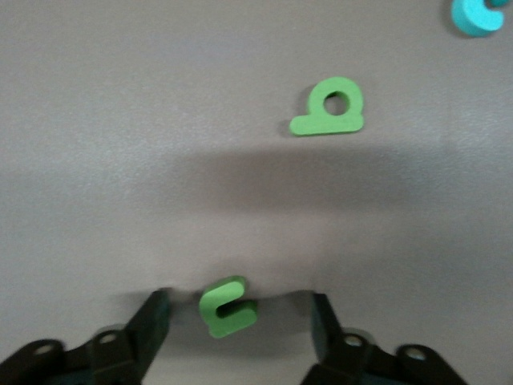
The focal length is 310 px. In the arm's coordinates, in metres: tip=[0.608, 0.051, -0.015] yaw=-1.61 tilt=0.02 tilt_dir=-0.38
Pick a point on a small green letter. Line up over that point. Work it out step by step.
Small green letter: pixel (228, 307)
Spot straight below the gripper: (239, 313)
Offset right in the image ≈ -0.005 m
Offset up in the image ≈ 0.009 m
Image right, in the arm's axes = (cos(yaw), sin(yaw)) = (cos(-1.61), sin(-1.61)) = (-0.039, -0.999)
Image up, in the arm's axes = (-sin(yaw), cos(yaw)) = (0.999, -0.039)
Move = offset right × image right + offset up × image up = -0.005 × (-0.039, -0.999) + 0.009 × (0.999, -0.039) = (0.009, 0.005) m
Target = tip + move = (0.608, 0.051) + (0.009, 0.005) = (0.617, 0.056) m
Distance to move = √(0.009² + 0.005²) = 0.010 m
Lined up before the move (within 0.02 m)? 0.010 < 0.02, so yes
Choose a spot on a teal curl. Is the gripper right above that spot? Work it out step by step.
Teal curl: pixel (477, 14)
Spot straight below the gripper: (239, 313)
Offset right in the image ≈ 0.107 m
Offset up in the image ≈ 0.140 m
Image right, in the arm's axes = (cos(yaw), sin(yaw)) = (cos(-1.61), sin(-1.61)) = (-0.039, -0.999)
Image up, in the arm's axes = (-sin(yaw), cos(yaw)) = (0.999, -0.039)
Move = offset right × image right + offset up × image up = 0.107 × (-0.039, -0.999) + 0.140 × (0.999, -0.039) = (0.136, -0.112) m
Target = tip + move = (0.608, 0.051) + (0.136, -0.112) = (0.744, -0.061) m
Distance to move = √(0.136² + (-0.112)²) = 0.176 m
Lined up (within 0.02 m)? 0.176 ≥ 0.02, so no
